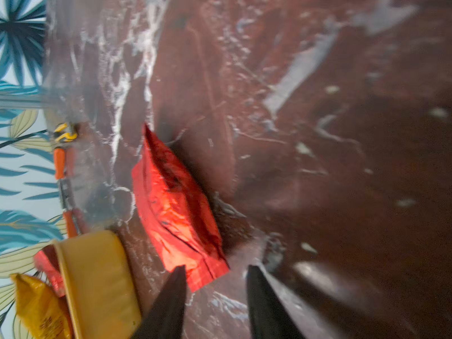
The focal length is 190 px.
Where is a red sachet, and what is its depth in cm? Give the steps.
Pixel: (172, 204)
Opposite edges: (142, 150), (211, 281)
Size in pixels = √((211 - 142)² + (281 - 150)²) = 148 px
Real size ≈ 8.5 cm
Depth = focal length · real size / size in pixels = 190 · 8.5 / 148 = 10.9 cm
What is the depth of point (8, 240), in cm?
55.4
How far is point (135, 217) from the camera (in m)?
0.213
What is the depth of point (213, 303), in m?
0.137
